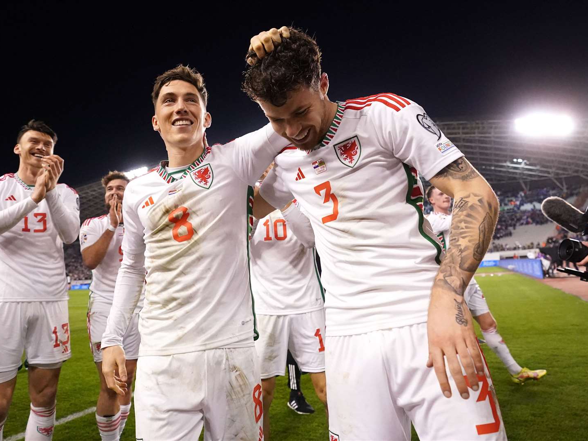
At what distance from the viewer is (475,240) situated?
1560mm

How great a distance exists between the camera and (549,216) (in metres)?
2.60

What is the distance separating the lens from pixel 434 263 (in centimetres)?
178

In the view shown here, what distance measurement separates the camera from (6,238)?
13.2 ft

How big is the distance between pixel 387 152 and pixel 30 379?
12.3ft

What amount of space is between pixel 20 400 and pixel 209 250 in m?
6.12

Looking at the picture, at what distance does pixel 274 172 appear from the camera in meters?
2.42

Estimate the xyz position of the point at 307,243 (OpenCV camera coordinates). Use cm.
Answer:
(12, 20, 411)

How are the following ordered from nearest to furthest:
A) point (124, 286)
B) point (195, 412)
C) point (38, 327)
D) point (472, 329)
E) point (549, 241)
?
point (472, 329)
point (195, 412)
point (124, 286)
point (38, 327)
point (549, 241)

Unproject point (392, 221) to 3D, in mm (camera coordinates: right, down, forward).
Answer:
(388, 2, 1799)

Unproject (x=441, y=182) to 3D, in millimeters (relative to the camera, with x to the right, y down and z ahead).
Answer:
(551, -143, 1704)

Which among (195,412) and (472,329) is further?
(195,412)

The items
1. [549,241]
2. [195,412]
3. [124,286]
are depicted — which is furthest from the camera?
[549,241]

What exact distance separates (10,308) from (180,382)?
2.48 meters

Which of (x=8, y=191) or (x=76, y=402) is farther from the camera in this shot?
(x=76, y=402)

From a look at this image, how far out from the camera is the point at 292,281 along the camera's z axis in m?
4.40

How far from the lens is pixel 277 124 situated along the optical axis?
193cm

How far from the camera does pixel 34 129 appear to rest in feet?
13.7

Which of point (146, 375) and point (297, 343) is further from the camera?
point (297, 343)

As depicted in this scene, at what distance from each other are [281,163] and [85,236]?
369 centimetres

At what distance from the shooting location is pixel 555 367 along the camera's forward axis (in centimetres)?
693

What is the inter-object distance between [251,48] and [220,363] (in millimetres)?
1497

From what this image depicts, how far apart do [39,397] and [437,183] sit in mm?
3773
